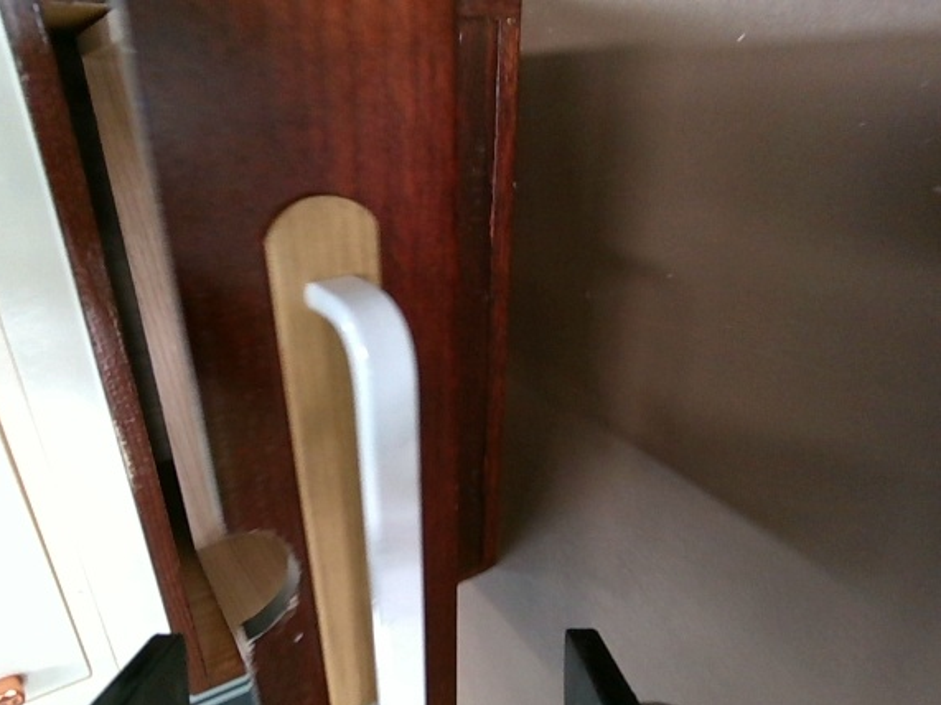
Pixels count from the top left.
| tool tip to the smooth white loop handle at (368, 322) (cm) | 7.3 |
